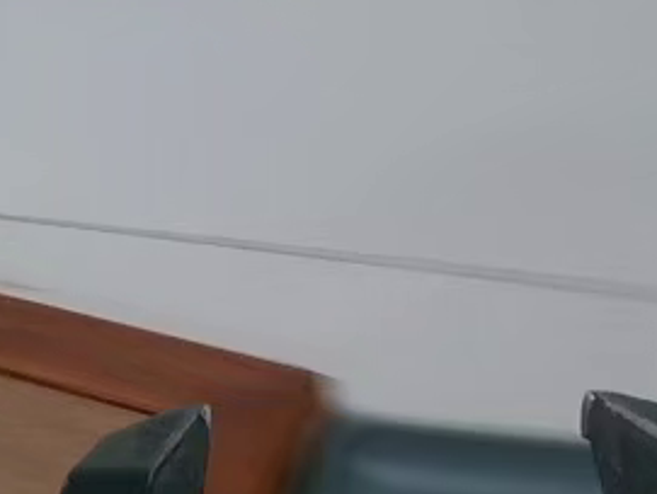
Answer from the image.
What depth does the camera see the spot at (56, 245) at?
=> I'd estimate 23.6 centimeters.
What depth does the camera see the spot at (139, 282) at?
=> I'd estimate 22.4 centimeters.
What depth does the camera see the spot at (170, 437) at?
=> I'd estimate 8.6 centimeters.
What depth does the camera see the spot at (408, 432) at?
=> I'd estimate 17.2 centimeters.
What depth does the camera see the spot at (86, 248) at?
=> I'd estimate 23.5 centimeters.
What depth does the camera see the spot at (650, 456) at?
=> I'd estimate 8.6 centimeters.
